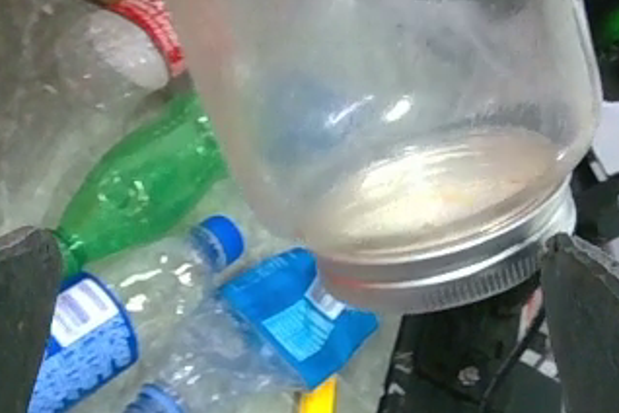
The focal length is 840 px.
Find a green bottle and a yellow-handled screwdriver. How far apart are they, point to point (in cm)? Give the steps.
Green bottle: pixel (158, 172), depth ≈ 49.6 cm
Yellow-handled screwdriver: pixel (318, 402), depth ≈ 48.4 cm
Offset across the image ≈ 16.2 cm
Depth offset = 49.6 - 48.4 = 1.2 cm
Total distance = √(offset across the image² + depth offset²) = √(16.2² + 1.2²) = 16.2 cm
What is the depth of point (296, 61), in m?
0.126
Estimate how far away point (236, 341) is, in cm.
47.9
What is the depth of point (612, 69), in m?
0.341
